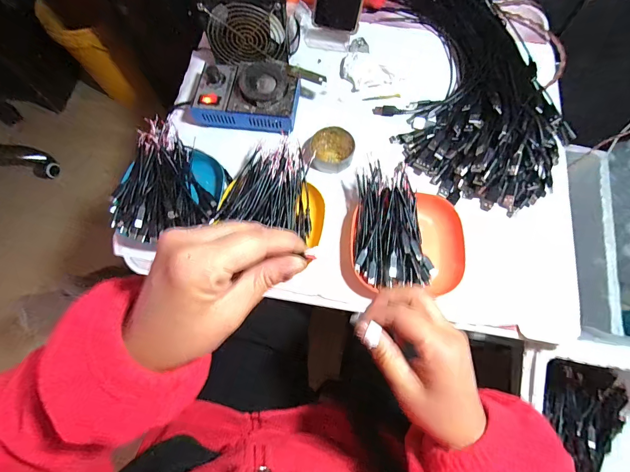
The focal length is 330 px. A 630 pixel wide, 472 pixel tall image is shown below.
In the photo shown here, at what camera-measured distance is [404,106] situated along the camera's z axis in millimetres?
524

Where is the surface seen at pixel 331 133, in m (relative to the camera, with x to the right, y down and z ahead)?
(0.024, -0.151, 0.491)

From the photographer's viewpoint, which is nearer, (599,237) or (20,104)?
(599,237)

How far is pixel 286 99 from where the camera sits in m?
0.479

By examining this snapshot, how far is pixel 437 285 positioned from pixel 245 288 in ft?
0.942

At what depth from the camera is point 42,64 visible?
112.1 centimetres

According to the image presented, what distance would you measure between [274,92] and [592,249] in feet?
2.497

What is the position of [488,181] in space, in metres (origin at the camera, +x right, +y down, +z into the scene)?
(0.231, -0.072, 0.444)

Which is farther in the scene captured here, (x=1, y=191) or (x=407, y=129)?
(x=1, y=191)

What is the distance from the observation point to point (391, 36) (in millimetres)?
554

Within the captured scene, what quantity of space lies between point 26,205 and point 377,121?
1.437 m

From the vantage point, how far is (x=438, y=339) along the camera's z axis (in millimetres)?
249

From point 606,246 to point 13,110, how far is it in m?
1.798

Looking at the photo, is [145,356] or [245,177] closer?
[145,356]

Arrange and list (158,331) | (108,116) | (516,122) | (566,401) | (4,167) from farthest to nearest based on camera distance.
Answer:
(108,116)
(4,167)
(566,401)
(516,122)
(158,331)

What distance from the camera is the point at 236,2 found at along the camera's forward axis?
1.491ft

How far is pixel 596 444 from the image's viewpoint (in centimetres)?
49.6

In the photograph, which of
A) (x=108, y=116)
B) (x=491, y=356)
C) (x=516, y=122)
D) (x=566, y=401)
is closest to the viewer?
(x=516, y=122)

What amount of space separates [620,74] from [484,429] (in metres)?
0.766

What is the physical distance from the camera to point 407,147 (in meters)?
0.488

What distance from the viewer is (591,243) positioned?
29.35 inches

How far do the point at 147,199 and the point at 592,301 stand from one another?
0.882 m

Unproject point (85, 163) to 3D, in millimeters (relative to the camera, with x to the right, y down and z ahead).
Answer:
(-968, -305, 1405)
